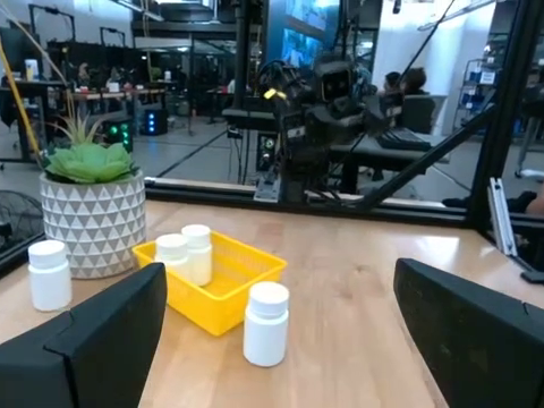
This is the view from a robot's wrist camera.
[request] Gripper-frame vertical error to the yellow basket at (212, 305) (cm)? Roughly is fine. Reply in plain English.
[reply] Nudge it 15 centimeters down.
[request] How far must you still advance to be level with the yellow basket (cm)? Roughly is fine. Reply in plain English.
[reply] Approximately 20 centimeters.
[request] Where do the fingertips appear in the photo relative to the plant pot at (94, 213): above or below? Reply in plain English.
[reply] In the photo, the fingertips are below the plant pot at (94, 213).
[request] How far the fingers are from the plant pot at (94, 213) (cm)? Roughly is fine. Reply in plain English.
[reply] It measures 38 centimeters.
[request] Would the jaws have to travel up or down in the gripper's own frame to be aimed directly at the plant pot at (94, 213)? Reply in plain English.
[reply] Move the gripper down.
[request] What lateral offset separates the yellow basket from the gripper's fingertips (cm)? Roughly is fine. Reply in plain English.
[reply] Around 4 centimeters to the left.
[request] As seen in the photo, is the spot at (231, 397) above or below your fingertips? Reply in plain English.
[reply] In the photo, the spot at (231, 397) is below the fingertips.
